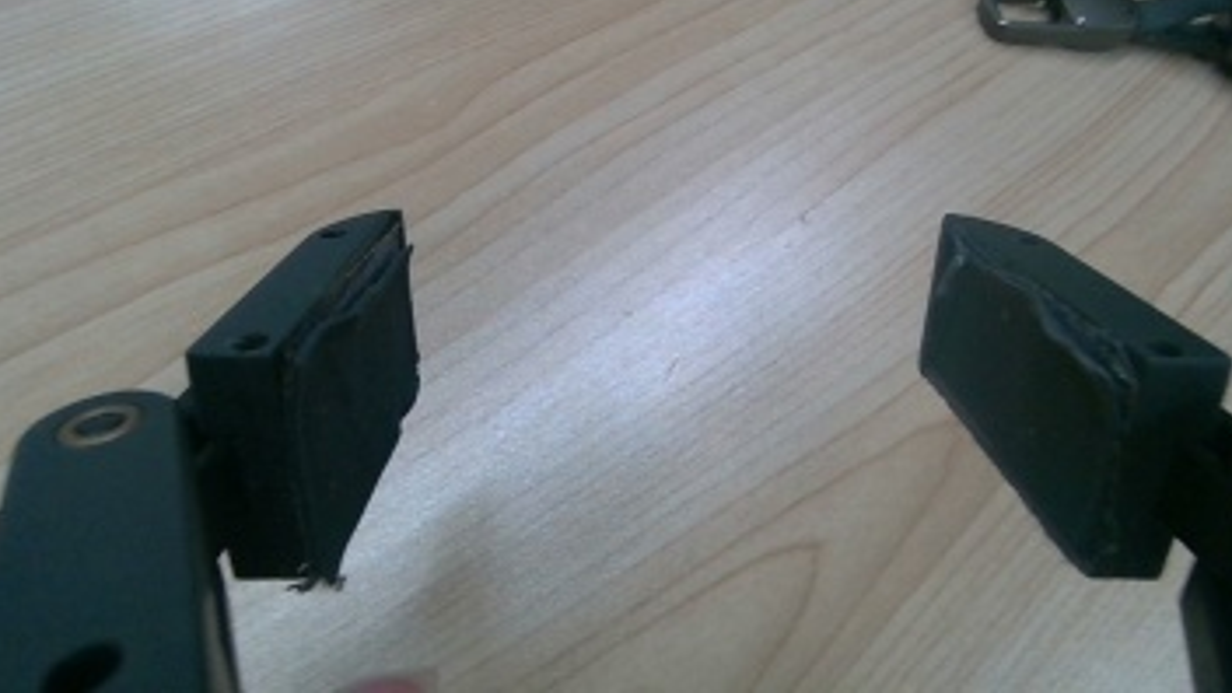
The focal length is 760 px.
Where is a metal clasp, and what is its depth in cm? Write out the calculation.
Pixel: (1090, 12)
Opposite edges: (978, 11), (1135, 17)
Size in pixels = √((1135 − 978)² + (17 − 11)²) = 157 px
Physical size ≈ 4.3 cm
Distance = focal length × physical size / size in pixels = 760 × 4.3 / 157 = 20.8 cm
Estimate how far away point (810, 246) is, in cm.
17.0
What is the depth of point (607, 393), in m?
0.146
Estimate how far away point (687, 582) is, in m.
0.129
